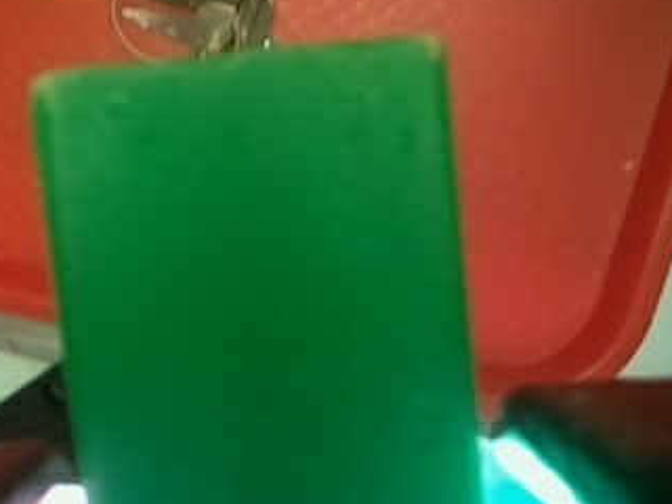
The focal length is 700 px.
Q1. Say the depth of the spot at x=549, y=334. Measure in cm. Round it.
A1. 30

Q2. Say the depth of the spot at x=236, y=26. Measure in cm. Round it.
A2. 27

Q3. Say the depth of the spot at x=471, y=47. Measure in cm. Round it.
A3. 27

